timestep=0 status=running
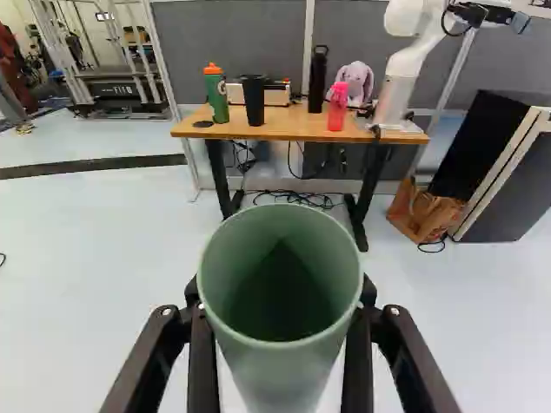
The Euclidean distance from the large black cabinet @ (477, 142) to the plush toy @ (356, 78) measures 76 centimeters.
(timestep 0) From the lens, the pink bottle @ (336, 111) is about 83 centimeters away.
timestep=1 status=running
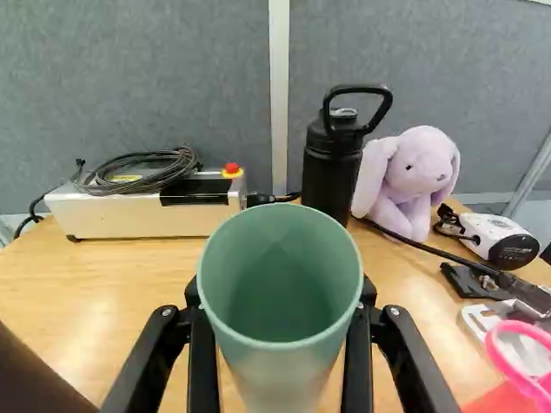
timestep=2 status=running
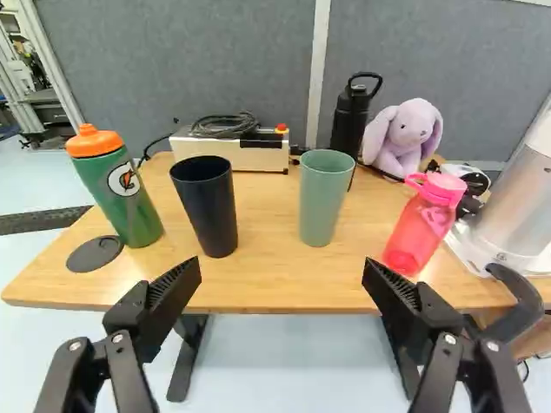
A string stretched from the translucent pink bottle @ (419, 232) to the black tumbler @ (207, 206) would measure 32 centimeters.
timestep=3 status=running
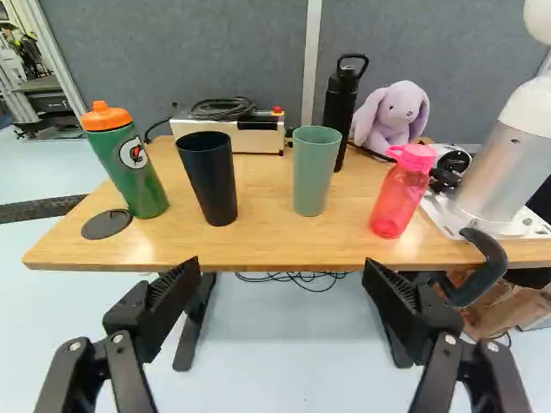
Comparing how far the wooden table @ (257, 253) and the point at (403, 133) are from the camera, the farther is the point at (403, 133).
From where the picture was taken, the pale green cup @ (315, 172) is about 38 centimeters away.
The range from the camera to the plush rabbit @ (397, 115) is 57 centimeters.
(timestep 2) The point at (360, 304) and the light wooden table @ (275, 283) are 14 centimeters apart.
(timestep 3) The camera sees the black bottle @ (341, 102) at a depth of 48 centimeters.
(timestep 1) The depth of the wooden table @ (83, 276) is 35 centimeters.
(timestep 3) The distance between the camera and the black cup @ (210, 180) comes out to 36 centimeters.
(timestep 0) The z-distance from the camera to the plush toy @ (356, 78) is 102 centimeters.
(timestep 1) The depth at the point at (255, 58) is 47 centimeters.
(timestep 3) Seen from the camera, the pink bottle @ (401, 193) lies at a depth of 34 centimeters.
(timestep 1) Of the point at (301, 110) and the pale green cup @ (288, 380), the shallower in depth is the pale green cup @ (288, 380).
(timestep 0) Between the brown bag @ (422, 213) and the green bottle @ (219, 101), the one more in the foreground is the green bottle.
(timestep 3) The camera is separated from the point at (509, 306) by 72 centimeters.
